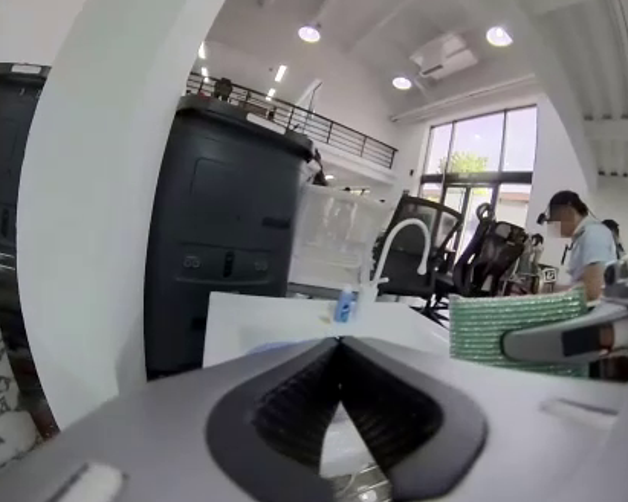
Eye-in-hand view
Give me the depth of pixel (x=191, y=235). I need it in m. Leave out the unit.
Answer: 0.640
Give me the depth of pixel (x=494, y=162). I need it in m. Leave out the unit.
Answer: 4.279
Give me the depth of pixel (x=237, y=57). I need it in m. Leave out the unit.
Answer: 4.452
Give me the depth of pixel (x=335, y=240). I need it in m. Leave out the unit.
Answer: 1.148
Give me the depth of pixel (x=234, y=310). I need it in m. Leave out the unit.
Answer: 0.574
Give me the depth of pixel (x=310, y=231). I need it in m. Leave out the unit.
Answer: 1.100
